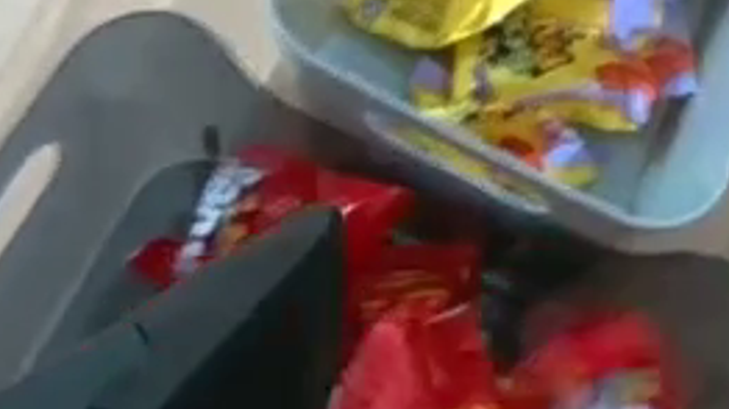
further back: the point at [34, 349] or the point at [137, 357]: the point at [34, 349]
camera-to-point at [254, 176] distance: 26.7 cm
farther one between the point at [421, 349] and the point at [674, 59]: the point at [674, 59]
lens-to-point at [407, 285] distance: 27.2 cm
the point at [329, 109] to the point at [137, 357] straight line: 18.9 cm
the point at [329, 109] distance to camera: 25.7 cm
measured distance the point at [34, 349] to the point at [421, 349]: 12.1 cm
